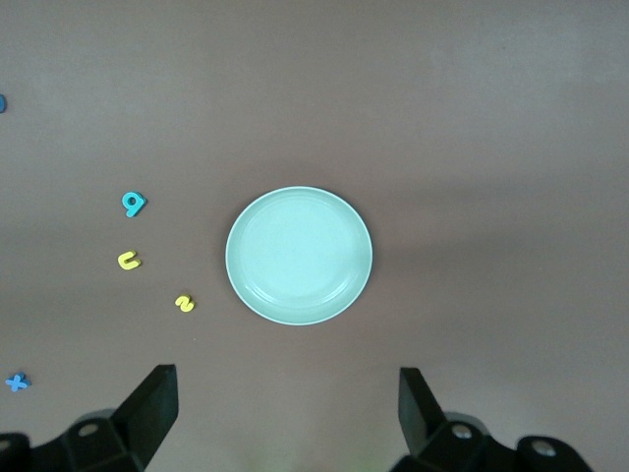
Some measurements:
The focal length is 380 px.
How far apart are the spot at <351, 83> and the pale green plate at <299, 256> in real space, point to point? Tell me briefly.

24 cm or so.

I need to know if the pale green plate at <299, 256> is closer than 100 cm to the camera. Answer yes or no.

yes

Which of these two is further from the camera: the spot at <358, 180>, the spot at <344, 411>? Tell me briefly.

That would be the spot at <344, 411>.

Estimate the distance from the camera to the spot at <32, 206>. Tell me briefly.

50 cm, roughly.

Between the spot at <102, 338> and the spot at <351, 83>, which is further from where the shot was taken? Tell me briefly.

My answer is the spot at <102, 338>.

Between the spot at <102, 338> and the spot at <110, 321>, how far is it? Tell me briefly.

The distance is about 3 cm.

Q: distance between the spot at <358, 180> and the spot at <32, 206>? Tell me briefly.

Somewhere around 43 cm.

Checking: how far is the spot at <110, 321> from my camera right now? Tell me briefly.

I'd estimate 55 cm.

